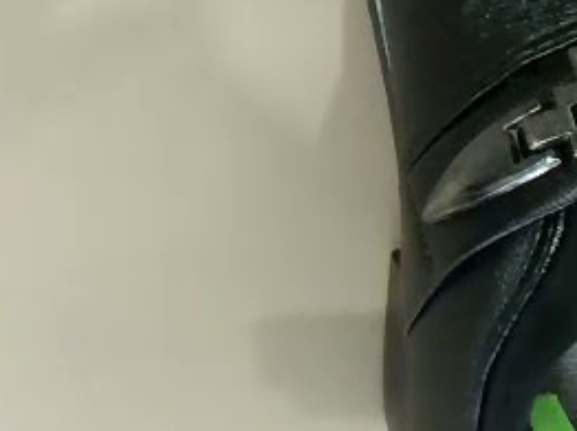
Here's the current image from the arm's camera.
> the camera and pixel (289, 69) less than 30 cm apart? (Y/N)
Y
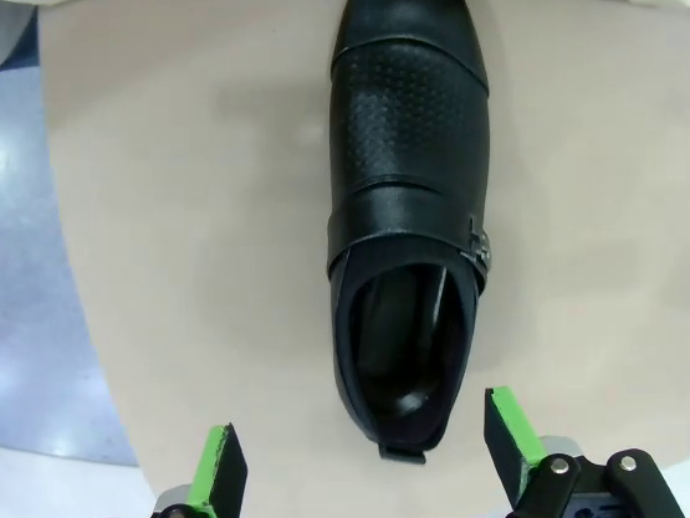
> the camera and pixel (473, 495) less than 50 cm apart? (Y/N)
Y
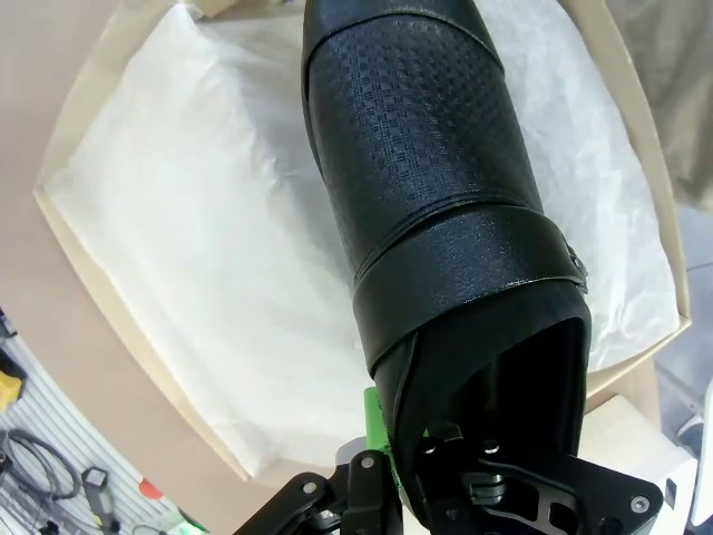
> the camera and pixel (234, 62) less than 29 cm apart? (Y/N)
Y
